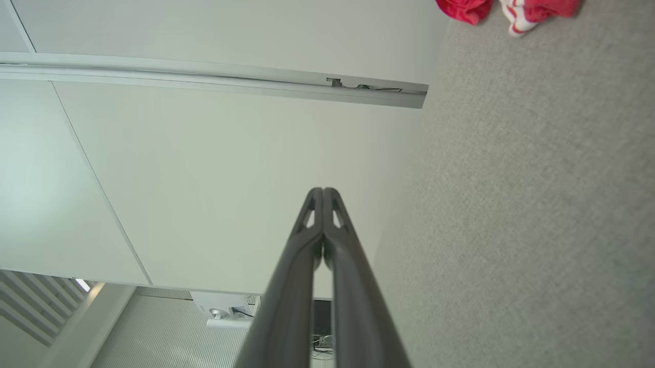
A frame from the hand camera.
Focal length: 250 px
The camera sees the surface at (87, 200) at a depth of 34.9 in.
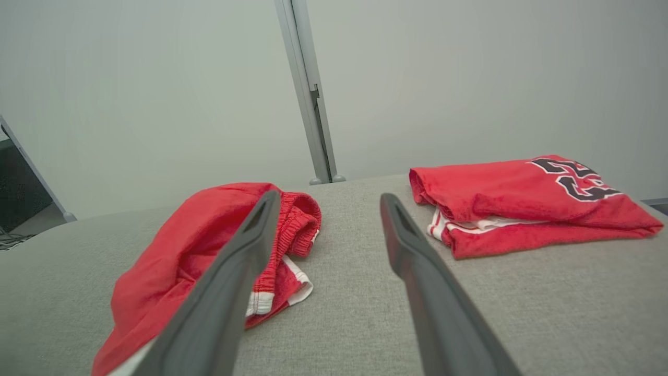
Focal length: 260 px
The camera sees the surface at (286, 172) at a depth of 29.9 in.
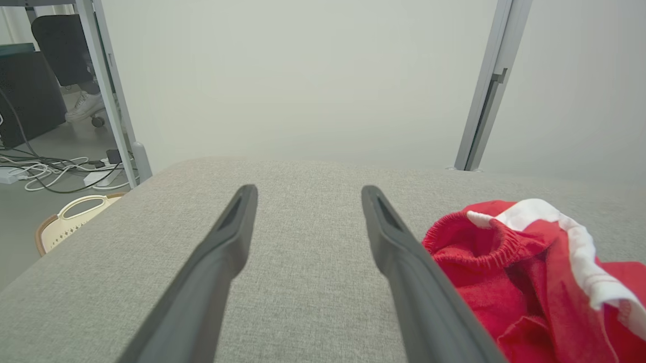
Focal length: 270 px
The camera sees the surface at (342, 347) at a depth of 7.7 in.
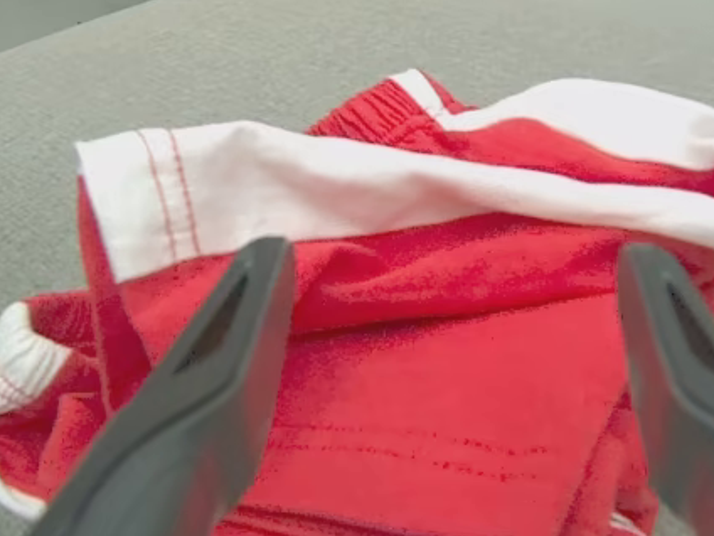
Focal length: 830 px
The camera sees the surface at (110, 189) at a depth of 6.2 in.
